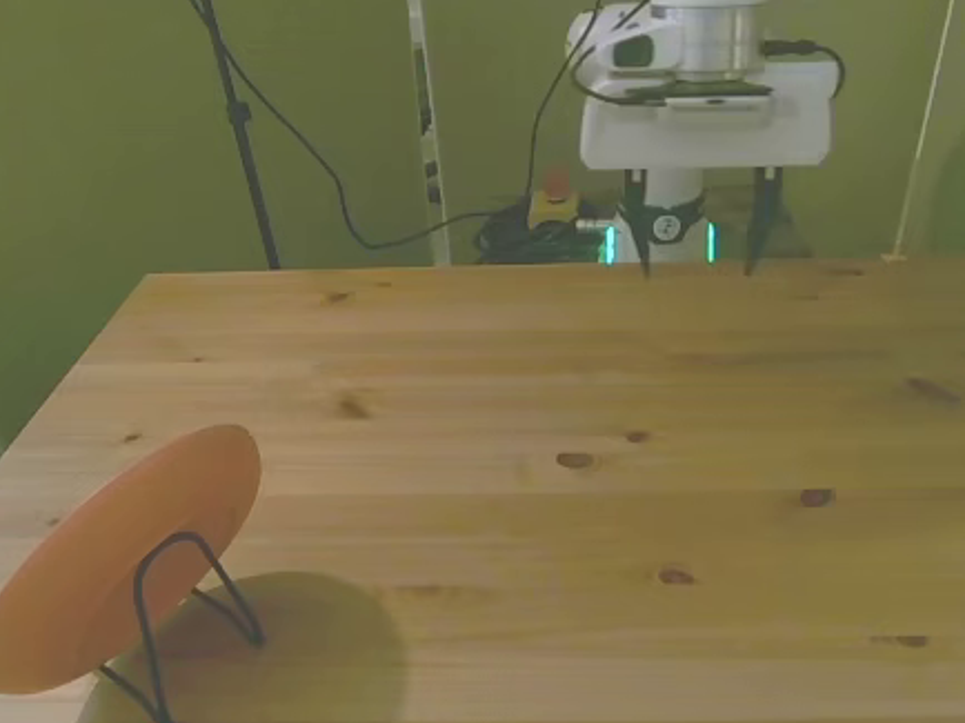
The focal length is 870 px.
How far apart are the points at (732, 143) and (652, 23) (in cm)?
11.2
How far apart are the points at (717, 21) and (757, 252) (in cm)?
19.7
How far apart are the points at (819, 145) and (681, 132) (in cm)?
10.8
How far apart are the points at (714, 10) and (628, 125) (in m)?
0.108
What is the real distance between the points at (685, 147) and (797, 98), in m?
0.091
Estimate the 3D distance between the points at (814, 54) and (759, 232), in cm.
14.5
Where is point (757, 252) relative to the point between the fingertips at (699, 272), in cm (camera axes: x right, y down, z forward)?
4.4, -1.5, -2.3
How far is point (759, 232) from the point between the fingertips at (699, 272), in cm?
6.2
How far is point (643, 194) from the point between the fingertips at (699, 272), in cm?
8.9
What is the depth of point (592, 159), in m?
0.698
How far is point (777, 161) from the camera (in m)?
0.690
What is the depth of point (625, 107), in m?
0.683
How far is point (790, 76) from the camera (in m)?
0.662
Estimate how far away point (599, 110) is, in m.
0.678
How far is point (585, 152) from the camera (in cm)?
69.6
